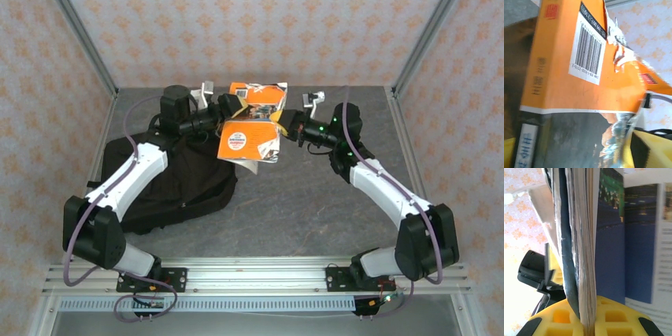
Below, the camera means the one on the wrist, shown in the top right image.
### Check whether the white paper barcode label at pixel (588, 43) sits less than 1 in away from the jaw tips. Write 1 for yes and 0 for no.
0

